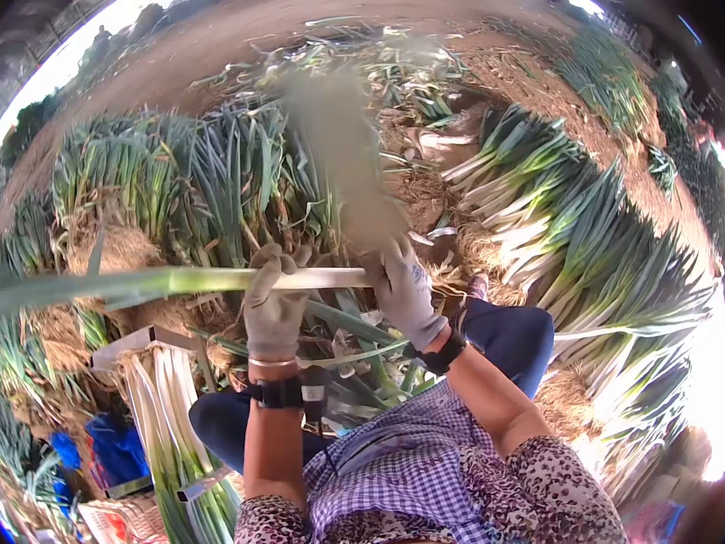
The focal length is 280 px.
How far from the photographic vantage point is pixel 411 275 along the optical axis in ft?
1.084

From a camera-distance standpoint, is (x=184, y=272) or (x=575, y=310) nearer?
(x=184, y=272)

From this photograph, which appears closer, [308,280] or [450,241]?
[308,280]

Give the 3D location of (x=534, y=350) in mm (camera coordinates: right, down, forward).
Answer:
(330, 148, 446)

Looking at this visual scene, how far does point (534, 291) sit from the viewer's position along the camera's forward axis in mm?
892

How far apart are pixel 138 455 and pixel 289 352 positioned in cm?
96.0

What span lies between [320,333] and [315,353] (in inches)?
2.57

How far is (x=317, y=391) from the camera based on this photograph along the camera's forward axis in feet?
1.001

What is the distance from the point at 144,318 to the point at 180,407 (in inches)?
14.08

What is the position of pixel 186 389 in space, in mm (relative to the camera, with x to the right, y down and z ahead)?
(-440, 296, 556)

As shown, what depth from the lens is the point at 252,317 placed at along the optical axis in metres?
0.300

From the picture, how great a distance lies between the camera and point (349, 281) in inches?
14.37

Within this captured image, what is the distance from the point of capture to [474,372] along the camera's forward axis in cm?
31.4

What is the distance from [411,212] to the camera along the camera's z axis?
39.20 inches

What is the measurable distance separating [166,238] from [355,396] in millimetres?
827

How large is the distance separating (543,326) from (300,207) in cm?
82.0

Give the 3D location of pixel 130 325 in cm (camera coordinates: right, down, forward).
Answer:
(-75.1, 17.2, 66.2)

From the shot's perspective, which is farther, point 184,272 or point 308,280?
point 308,280

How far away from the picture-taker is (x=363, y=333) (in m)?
0.705

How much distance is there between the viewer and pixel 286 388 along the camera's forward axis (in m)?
0.307

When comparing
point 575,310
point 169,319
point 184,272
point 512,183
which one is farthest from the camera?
point 512,183

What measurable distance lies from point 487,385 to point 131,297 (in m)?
0.505

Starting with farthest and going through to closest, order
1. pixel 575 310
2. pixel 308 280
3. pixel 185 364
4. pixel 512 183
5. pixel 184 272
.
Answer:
pixel 512 183
pixel 575 310
pixel 185 364
pixel 308 280
pixel 184 272
